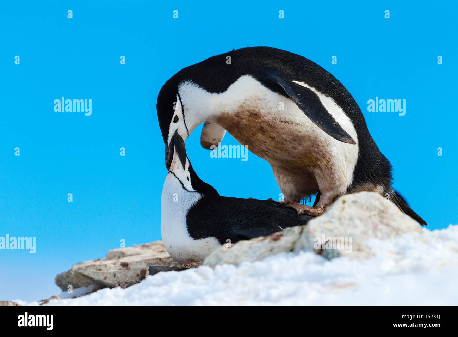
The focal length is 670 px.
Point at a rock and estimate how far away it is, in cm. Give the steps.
Pixel: (327, 232)
Edge pixels: (203, 263), (404, 214)
Span in pixels = √((404 − 203)² + (263 − 214)²) = 207 px
Actual span ≈ 36.0 cm
Depth = focal length × actual span ÷ span in pixels = 670 × 36.0 ÷ 207 = 116.5 cm
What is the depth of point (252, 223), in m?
1.58
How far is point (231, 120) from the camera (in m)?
1.70
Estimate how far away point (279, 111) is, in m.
1.65
